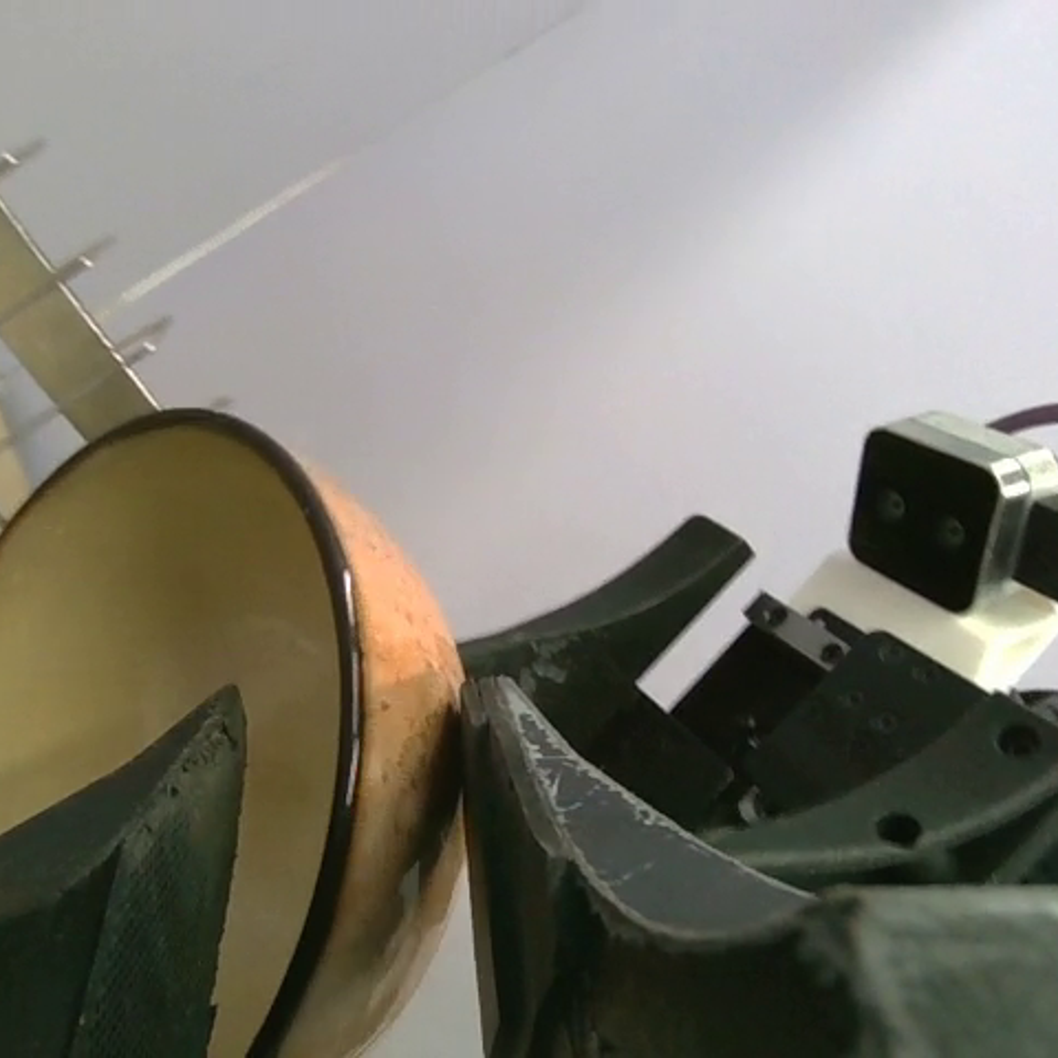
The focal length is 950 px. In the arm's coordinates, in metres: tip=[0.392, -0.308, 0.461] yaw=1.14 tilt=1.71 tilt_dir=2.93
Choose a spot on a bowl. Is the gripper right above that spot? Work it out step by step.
Bowl: at (192, 571)
Going straight down, the gripper lands at: (368, 698)
Error right in the picture ≈ -0.017 m
Error up in the picture ≈ 0.037 m
Picture right, in the arm's axes = (cos(yaw), sin(yaw)) = (cos(1.14), sin(1.14)) = (0.418, 0.909)
Picture up, in the arm's axes = (-sin(yaw), cos(yaw)) = (-0.909, 0.418)
Move = error right * picture right + error up * picture up = -0.017 * (0.418, 0.909) + 0.037 * (-0.909, 0.418) = (-0.041, 0.000) m
Target = tip + move = (0.392, -0.308) + (-0.041, 0.000) = (0.351, -0.308) m
Distance to move = sqrt((-0.041)^2 + 0.000^2) = 0.041 m
Lined up (within 0.02 m)? 0.041 >= 0.02, so no
